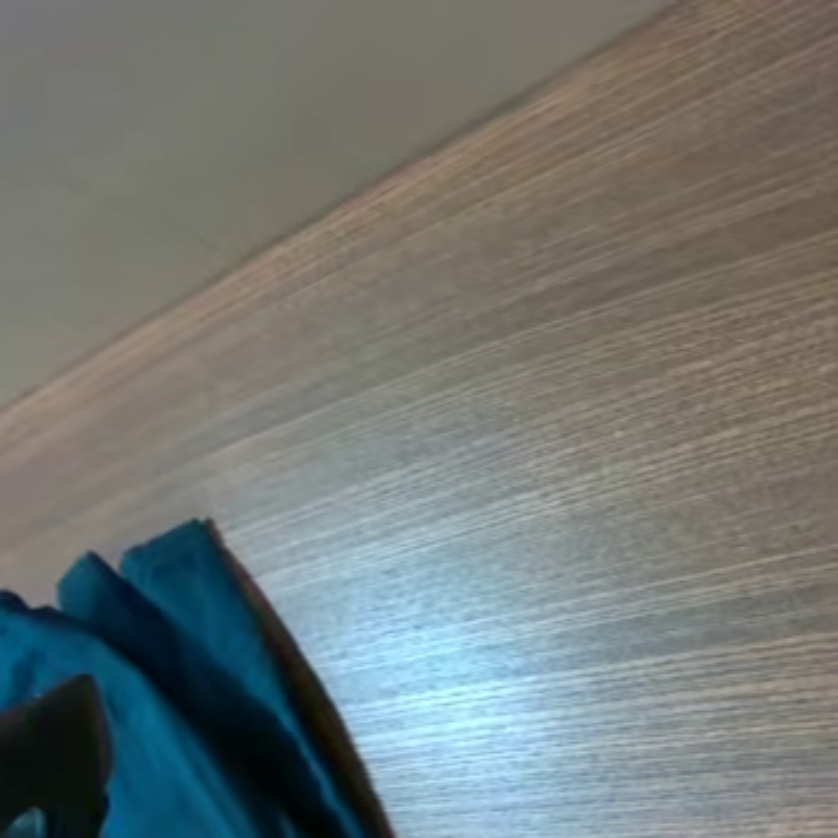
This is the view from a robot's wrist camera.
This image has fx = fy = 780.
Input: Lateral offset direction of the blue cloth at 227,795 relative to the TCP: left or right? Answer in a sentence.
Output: I'm going with left.
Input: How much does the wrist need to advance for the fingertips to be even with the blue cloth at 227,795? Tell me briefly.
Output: The blue cloth at 227,795: 150 millimeters.
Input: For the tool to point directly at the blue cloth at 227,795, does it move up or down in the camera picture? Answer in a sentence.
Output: Go down to aim at the blue cloth at 227,795.
